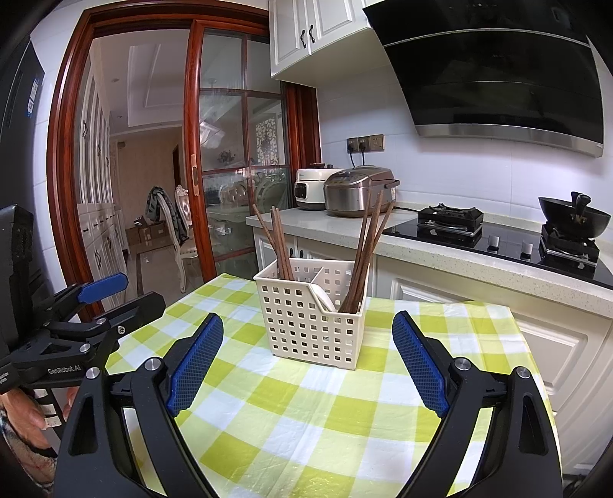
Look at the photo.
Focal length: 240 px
### Report the depth value at the spot at <181, 370>. (in metres) Format: JSON
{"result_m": 0.07}

### What is the distance between the camera and the spot at <281, 213>? (in metres) Format: JSON
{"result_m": 1.26}

### How much is the distance from the spot at <336, 358> to the spot at <139, 138>? (in metres) Format: JSON
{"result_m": 5.83}

### Which one is farther, camera-wise: the spot at <139, 138> or the spot at <321, 126>? Format: JSON
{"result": "spot at <139, 138>"}

### Depth check: which is nearer the camera, the spot at <225, 322> or the spot at <251, 106>? Format: JSON
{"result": "spot at <225, 322>"}

### I'm wondering how far the spot at <225, 322> is from the spot at <181, 370>. (in metres) Format: JSON
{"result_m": 0.43}

### depth from camera for the spot at <336, 358>
(in metres) Format: JSON
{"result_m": 0.32}

